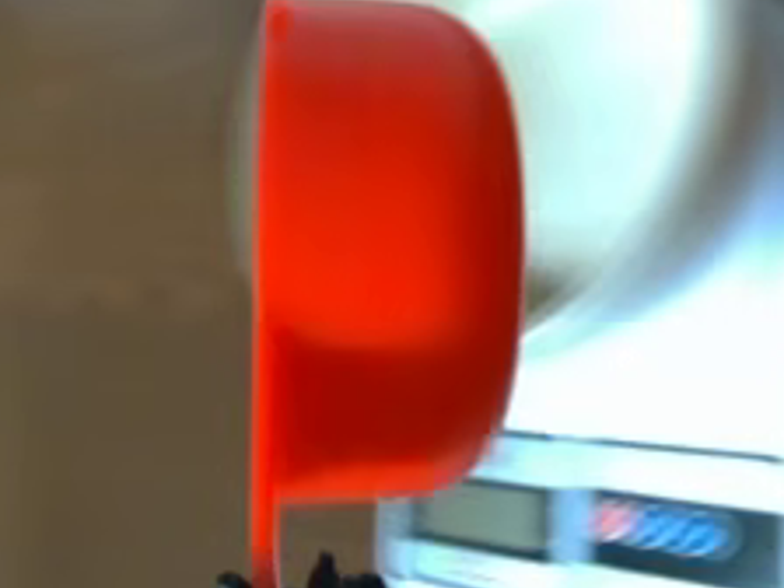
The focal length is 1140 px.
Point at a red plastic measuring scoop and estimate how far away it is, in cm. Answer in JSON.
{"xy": [386, 222], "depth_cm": 9.3}
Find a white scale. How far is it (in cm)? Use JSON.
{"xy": [635, 537], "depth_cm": 34.1}
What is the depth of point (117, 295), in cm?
60.3
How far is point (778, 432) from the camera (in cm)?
31.2
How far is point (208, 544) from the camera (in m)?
0.51
